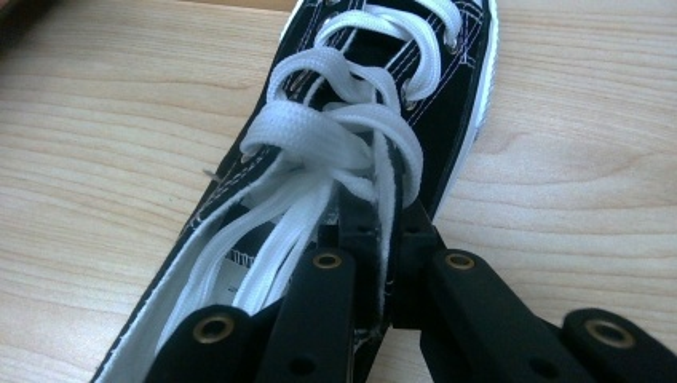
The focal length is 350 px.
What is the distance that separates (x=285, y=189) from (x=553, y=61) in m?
0.155

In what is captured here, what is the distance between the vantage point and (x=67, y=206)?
164 millimetres

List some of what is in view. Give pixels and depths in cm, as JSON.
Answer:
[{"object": "sneaker", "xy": [455, 88], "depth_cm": 13.4}]

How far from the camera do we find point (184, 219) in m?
0.159

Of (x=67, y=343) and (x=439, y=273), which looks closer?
(x=439, y=273)

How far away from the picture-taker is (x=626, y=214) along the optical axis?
0.147m

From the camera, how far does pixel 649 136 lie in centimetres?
15.6

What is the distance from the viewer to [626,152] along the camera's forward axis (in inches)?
6.09

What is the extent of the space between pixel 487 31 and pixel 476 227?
0.082 meters

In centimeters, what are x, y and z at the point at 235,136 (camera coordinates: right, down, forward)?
(-5.0, -2.7, 17.0)

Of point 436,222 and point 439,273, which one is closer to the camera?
point 439,273

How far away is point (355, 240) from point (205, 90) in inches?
5.43

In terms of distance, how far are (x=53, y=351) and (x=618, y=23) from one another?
0.305 metres

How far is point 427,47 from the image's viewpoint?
0.425ft

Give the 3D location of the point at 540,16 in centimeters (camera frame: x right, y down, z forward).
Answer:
(10.5, -9.1, 17.9)

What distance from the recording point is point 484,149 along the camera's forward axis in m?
0.160

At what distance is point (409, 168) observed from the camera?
9.5 centimetres

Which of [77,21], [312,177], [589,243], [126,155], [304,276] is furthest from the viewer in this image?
[77,21]
